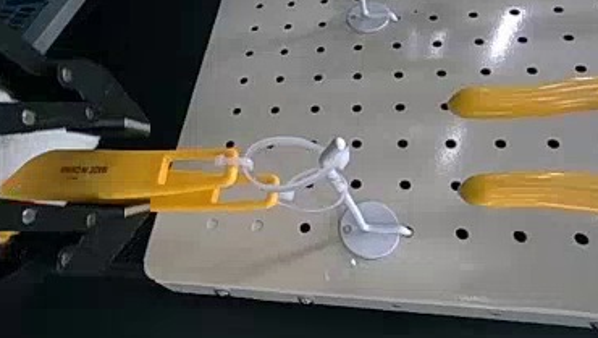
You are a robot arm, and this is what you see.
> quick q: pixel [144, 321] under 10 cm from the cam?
no
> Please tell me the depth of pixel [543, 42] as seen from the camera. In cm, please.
24.9 cm.
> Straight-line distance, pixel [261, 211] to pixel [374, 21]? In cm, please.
Around 17.7 cm.
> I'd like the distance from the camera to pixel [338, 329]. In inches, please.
The depth is 8.0 in.
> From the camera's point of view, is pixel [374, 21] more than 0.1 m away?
yes
